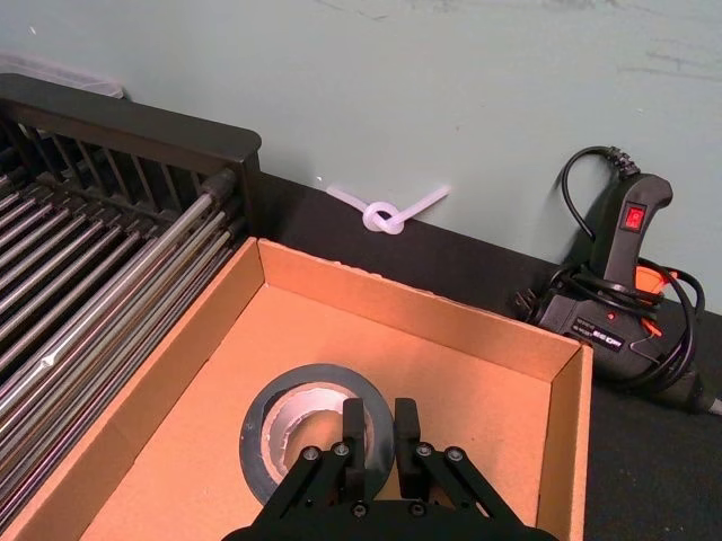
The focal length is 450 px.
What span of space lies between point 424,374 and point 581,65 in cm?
18.6

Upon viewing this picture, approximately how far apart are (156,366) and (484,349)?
0.583 ft

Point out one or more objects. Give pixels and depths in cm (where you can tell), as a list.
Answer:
- black glue gun (615, 294): 23.4 cm
- silver tape (316, 424)

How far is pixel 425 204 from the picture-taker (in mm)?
325

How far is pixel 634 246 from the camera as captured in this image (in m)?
0.235

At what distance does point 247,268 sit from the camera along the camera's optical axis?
27.4 centimetres

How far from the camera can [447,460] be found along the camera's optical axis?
14.9cm

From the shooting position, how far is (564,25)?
22.0cm

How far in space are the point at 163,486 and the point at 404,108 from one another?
257mm

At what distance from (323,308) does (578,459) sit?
0.165 m

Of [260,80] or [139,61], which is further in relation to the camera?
[139,61]

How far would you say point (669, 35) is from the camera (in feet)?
0.671

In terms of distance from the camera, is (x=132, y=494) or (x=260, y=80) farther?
(x=260, y=80)

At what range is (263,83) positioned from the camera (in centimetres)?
32.7

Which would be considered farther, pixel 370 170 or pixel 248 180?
pixel 370 170

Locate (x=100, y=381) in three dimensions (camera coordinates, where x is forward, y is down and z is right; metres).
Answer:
(0.200, 0.048, -0.119)

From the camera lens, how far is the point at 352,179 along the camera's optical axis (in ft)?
1.157

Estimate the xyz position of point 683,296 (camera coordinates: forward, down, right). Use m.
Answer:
(0.232, 0.010, 0.169)
